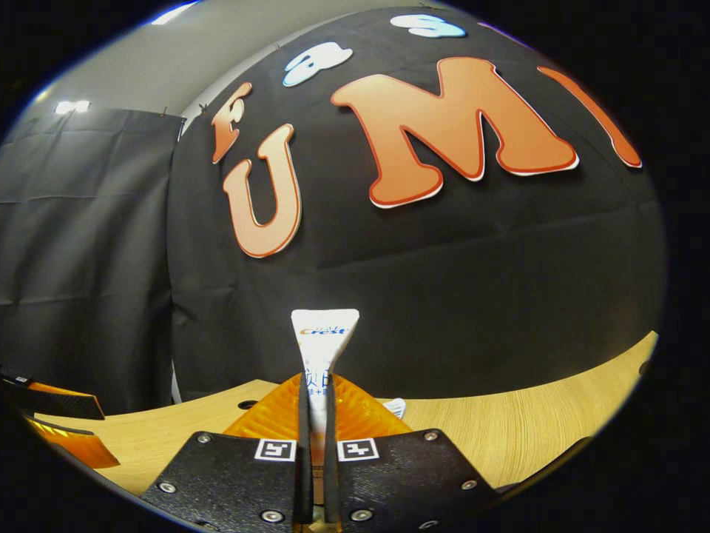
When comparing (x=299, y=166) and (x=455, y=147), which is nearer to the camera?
(x=455, y=147)

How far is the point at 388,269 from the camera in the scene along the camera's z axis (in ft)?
1.151

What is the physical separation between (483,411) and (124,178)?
3.962 feet

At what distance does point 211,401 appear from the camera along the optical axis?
37.9cm

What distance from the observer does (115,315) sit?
0.408 metres

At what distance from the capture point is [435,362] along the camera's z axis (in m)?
0.326

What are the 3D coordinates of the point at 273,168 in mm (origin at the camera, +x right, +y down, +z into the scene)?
(-165, -240, 446)

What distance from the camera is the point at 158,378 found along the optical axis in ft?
1.626

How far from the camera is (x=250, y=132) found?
0.493m

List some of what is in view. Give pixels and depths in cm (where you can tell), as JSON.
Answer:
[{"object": "desk", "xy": [540, 414]}, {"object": "toothpaste tube", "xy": [324, 345], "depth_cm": 15.0}]

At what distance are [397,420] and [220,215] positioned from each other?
0.668 meters

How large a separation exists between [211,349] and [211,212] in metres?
0.458

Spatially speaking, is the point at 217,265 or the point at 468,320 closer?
the point at 468,320

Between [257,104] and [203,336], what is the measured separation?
79.1cm

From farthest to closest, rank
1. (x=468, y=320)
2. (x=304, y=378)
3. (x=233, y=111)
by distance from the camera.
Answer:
(x=233, y=111) → (x=468, y=320) → (x=304, y=378)

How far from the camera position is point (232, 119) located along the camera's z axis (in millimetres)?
545

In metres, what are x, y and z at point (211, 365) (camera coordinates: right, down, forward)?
(-0.410, 0.334, 0.551)

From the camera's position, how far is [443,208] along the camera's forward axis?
299 mm
